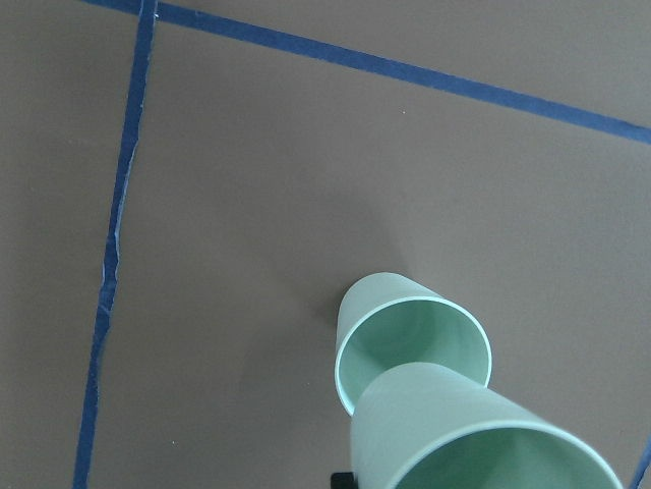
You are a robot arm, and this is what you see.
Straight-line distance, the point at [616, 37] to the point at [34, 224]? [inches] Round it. 14 inches
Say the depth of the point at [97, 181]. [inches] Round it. 11 inches
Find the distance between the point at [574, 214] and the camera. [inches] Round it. 12 inches
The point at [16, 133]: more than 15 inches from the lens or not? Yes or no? no
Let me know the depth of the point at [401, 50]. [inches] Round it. 11 inches
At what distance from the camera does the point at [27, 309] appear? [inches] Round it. 11 inches
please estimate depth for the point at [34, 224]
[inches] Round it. 11 inches
